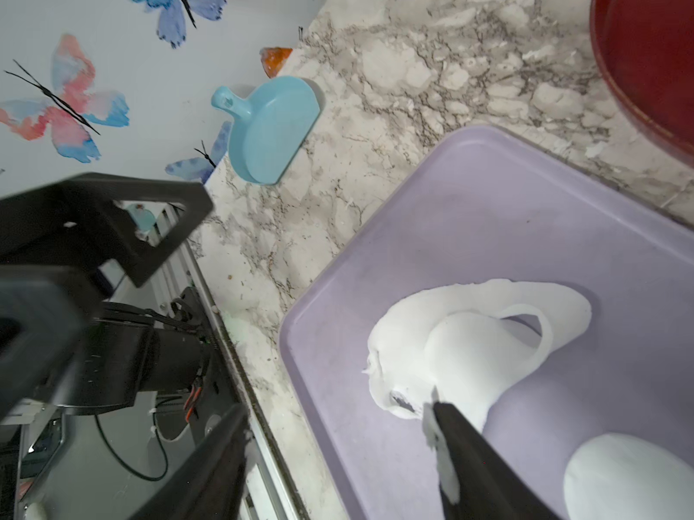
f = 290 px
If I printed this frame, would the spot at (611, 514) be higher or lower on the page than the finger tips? Lower
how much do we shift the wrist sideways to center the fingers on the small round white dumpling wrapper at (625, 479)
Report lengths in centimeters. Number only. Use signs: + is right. 15.3
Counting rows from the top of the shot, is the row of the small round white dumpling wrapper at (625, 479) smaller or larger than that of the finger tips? Larger
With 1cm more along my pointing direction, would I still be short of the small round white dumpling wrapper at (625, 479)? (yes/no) Yes
